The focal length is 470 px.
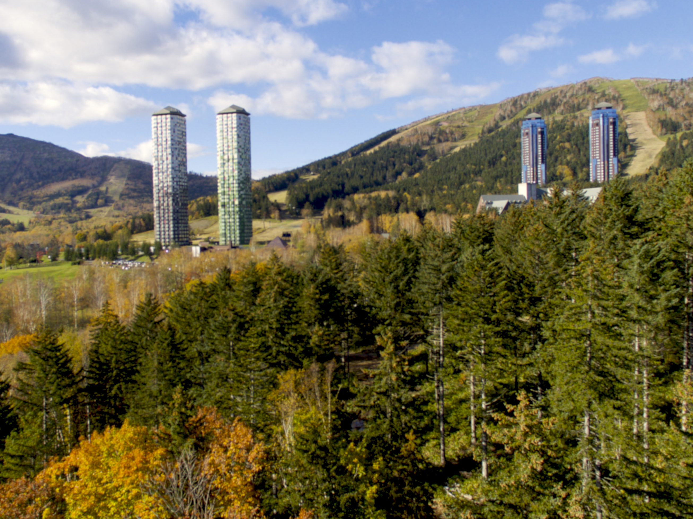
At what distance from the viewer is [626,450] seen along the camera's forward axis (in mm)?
23192

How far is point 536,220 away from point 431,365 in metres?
25.9

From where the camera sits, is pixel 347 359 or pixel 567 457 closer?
pixel 567 457

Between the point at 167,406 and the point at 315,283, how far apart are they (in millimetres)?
18018

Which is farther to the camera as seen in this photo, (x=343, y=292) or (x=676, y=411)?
(x=343, y=292)

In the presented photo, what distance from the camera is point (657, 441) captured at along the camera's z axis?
2292 centimetres

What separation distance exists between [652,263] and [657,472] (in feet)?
38.7

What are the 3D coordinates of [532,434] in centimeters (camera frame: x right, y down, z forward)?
(697, 667, 1916)

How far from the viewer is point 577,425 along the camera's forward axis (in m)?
27.6

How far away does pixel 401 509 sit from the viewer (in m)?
23.4

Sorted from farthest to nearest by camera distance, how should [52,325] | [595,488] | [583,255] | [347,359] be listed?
[52,325] → [347,359] → [583,255] → [595,488]

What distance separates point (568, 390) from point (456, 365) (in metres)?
8.72

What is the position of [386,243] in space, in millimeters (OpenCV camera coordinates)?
(4816, -2095, 60937)

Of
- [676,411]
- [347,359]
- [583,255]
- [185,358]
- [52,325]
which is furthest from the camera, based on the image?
[52,325]

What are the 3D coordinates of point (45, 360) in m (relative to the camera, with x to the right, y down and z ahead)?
(-24.07, 8.08, 35.52)

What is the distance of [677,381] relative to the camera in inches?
1128

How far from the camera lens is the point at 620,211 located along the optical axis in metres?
39.6

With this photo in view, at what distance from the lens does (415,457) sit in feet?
81.3

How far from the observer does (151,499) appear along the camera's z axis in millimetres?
22687

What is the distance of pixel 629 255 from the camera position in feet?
106

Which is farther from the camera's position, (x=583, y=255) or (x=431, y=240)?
(x=431, y=240)

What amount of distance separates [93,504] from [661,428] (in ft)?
101

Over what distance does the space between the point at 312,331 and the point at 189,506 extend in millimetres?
19530
